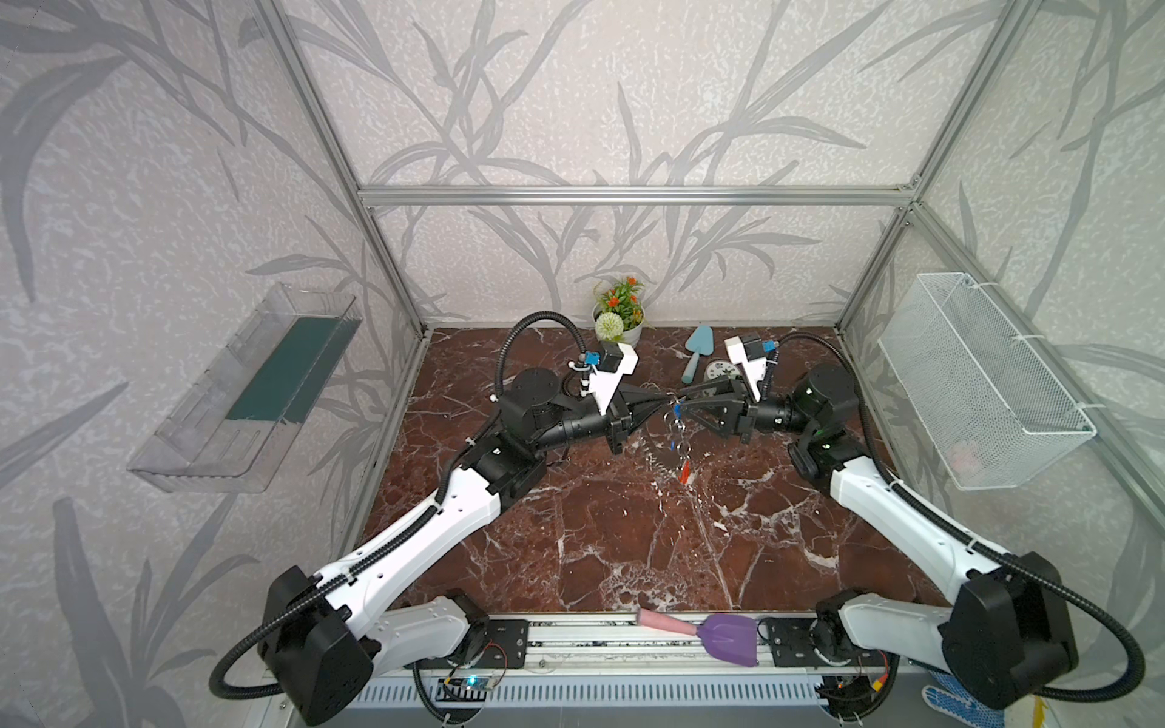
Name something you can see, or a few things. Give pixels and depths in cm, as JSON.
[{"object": "green circuit board", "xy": [463, 683], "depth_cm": 71.8}, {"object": "purple toy shovel", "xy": [732, 639], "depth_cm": 75.2}, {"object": "white wire basket", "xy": [988, 421], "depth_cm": 79.0}, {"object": "potted artificial flowers", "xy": [618, 315], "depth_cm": 105.1}]
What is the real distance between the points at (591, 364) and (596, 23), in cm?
61.1
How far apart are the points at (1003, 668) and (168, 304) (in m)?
1.002
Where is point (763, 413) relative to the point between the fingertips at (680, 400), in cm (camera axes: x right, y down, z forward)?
11.2, 1.6, -3.3
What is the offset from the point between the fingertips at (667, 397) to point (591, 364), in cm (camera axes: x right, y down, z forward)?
-10.5, -4.7, -7.5
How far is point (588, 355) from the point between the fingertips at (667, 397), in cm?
15.2
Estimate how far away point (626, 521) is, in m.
0.894
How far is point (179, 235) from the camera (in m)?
0.592
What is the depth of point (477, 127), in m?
0.886
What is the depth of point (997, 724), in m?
0.671
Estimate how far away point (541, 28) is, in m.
0.761
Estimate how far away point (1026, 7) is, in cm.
71.3
